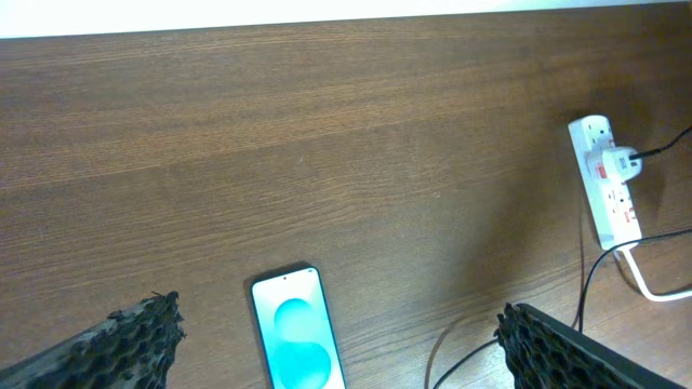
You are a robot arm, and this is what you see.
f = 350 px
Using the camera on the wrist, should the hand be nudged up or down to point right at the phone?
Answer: down
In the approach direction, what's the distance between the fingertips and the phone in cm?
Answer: ~19.6 cm
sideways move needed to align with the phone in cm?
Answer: left by 5.1 cm
